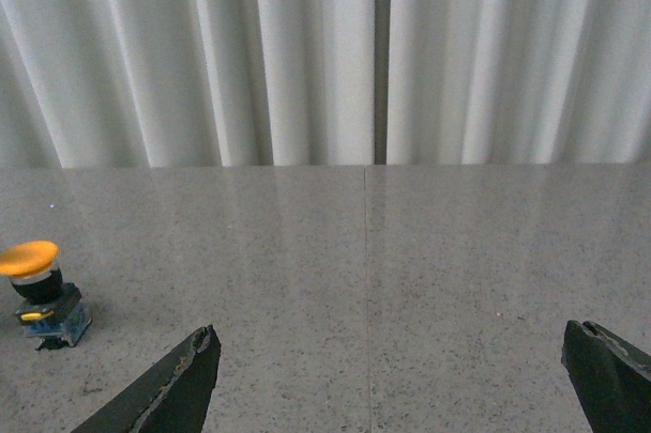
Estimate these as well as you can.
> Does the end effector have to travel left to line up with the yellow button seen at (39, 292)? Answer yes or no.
yes
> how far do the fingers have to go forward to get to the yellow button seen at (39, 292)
approximately 0.162 m
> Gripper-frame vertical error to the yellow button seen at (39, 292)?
down 0.110 m
